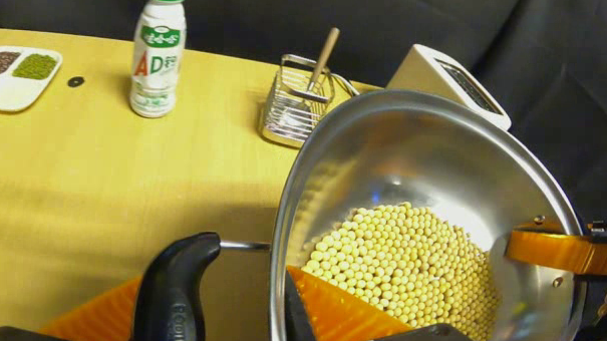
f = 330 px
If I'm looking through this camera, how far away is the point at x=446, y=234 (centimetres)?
approximately 24.8 centimetres
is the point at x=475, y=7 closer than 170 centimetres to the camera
yes
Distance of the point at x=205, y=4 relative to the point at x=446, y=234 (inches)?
approximately 24.4 inches
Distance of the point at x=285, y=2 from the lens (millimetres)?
approximately 588 millimetres
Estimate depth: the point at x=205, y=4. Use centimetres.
approximately 54.7 centimetres
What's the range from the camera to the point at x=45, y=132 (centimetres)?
approximately 30.7 centimetres
